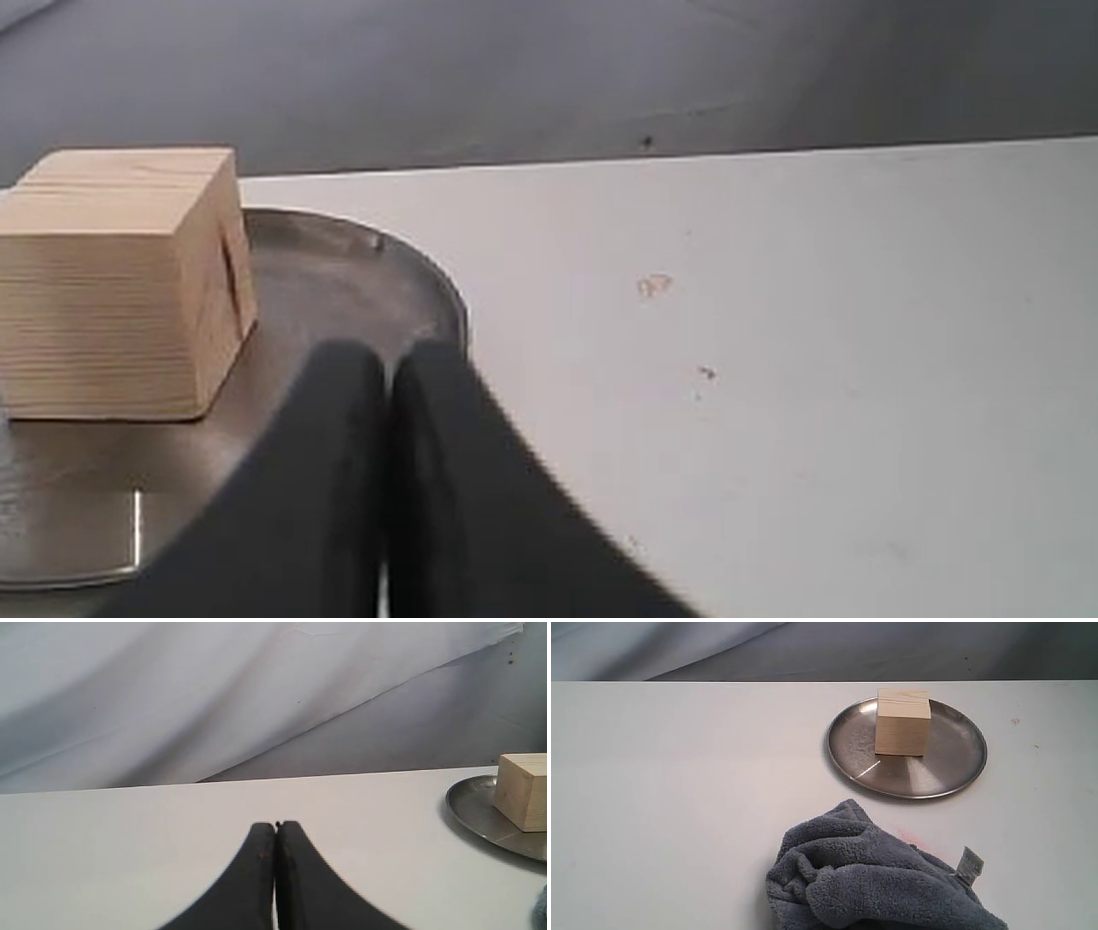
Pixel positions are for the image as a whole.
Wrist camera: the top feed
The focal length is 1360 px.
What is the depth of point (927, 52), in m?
0.916
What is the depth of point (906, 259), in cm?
57.7
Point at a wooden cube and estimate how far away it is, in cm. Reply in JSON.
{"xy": [113, 283], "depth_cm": 49.1}
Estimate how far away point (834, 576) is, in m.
0.407
